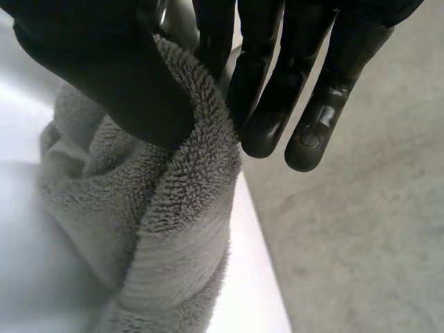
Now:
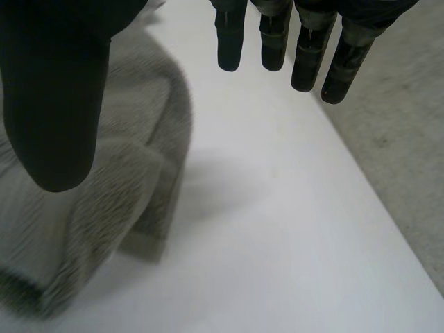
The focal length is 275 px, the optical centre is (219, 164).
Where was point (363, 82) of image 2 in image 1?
[296, 217]
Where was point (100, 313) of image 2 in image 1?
out of view
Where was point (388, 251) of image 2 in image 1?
out of view
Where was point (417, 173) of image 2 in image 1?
[322, 308]
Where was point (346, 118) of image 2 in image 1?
[278, 241]
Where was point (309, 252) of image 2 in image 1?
out of view
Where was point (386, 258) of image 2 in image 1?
out of view
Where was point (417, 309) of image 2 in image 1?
out of view
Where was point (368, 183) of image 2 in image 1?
[284, 305]
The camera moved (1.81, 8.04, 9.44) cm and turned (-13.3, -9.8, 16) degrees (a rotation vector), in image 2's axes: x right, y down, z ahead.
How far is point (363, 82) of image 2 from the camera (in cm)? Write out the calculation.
Match in image 1: (296, 217)
Lens distortion: small
Without the rotation = (296, 217) rotated by (13.3, 9.8, -16) degrees = (352, 123)
Disparity in y = 123 - 82 = 41 px
Pixels from centre = 123 - 164 = -41 px
Depth = (focal length * move down - pixels from centre * move ahead) / disparity = (275 * 8.04 - (-41) * 9.44) / 41 = (2211 - (-387.04)) / 41 = 2598.04 / 41 = 63.4 cm
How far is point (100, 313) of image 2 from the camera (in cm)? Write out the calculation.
Match in image 1: out of view, so can't triangulate
Estimated depth: about 19.4 cm
